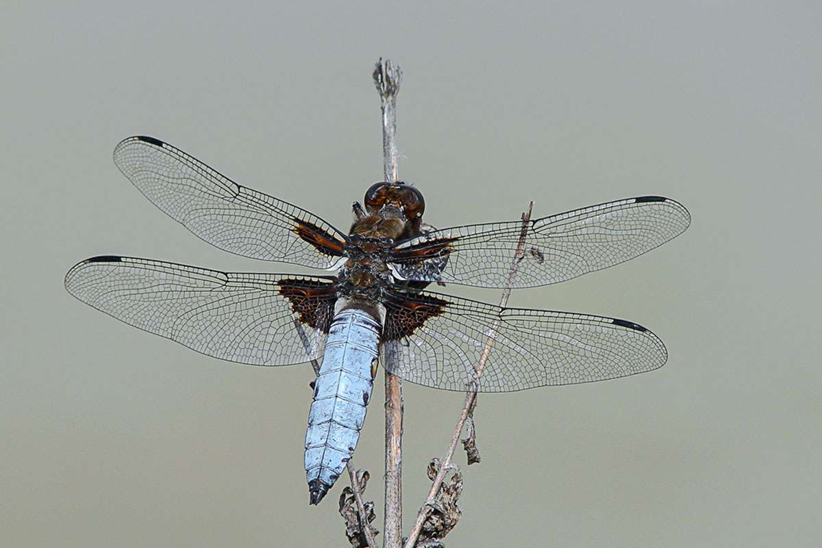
the dragonfly depth (from camera) (mm) = 145
depth at the spot at pixel (298, 294) (mm) = 148
the spot at pixel (288, 314) camera range (mm) = 147
range to the spot at pixel (200, 300) (mm) = 146
camera range to the spot at pixel (170, 325) (mm) = 145
